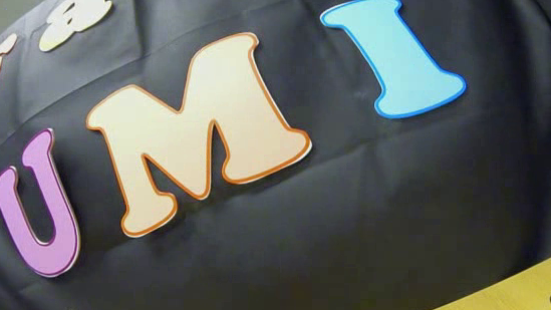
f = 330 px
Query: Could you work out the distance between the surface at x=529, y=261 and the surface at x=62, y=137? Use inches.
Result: 38.1 in
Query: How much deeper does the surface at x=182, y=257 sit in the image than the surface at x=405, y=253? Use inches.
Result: 2.7 in
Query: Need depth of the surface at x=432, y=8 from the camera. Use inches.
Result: 21.7 in
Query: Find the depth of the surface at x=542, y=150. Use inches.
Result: 17.9 in
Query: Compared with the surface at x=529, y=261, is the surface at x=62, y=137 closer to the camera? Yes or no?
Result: no
